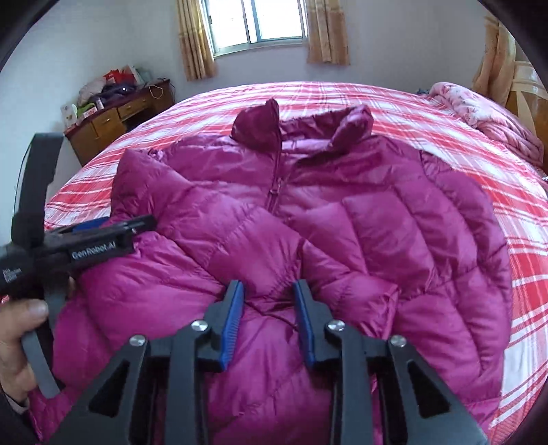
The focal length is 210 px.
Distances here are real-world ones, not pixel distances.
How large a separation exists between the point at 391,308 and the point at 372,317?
14 mm

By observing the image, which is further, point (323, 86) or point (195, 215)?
point (323, 86)

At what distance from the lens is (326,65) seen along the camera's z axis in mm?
1315

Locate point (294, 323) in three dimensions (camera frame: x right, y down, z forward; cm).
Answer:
(1.4, 4.6, 10.1)

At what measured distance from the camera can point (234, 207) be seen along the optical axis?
152 millimetres

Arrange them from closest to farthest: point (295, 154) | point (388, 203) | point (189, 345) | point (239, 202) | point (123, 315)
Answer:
point (189, 345), point (123, 315), point (388, 203), point (239, 202), point (295, 154)

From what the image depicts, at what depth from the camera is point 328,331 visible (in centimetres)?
7.2

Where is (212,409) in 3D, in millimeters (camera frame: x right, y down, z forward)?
(-24, 75, 64)

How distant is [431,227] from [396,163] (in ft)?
0.294

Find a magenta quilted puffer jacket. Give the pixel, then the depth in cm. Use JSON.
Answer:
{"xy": [343, 219], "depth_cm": 13.2}

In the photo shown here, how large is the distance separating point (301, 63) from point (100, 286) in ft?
6.636

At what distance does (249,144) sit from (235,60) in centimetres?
197.1

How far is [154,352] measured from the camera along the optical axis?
0.061 m

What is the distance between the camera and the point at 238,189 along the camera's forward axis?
193mm

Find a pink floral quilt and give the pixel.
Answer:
[497, 113]

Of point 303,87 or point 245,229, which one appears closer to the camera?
point 245,229

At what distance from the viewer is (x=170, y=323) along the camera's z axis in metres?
0.091

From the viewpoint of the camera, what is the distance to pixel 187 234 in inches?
5.47

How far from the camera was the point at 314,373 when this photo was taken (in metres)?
0.072
